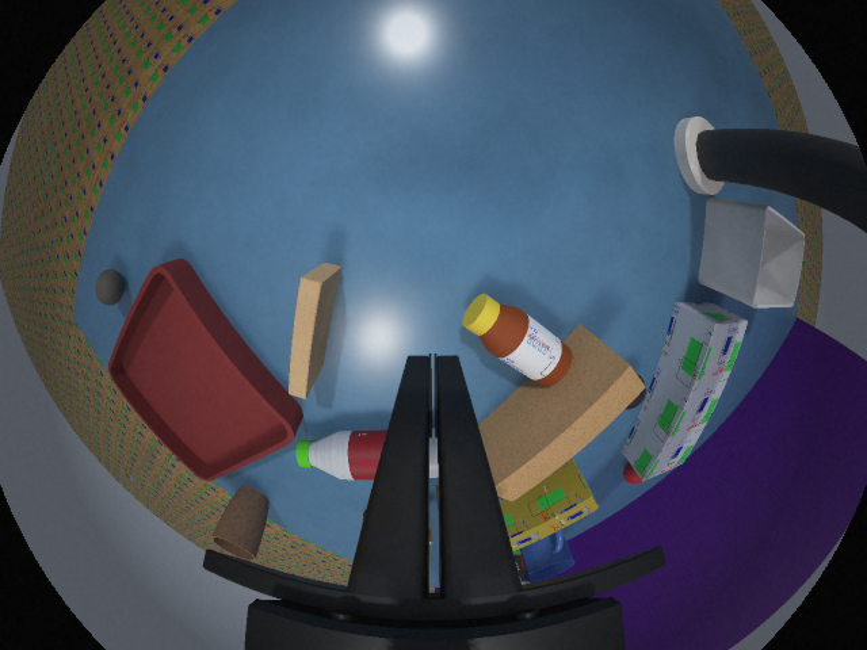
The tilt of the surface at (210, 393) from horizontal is 0°.
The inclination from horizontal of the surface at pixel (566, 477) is 90°.
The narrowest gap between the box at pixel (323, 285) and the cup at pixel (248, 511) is 27.1 cm.
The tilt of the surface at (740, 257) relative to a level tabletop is 90°.
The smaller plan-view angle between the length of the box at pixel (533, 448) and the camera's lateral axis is 51°.
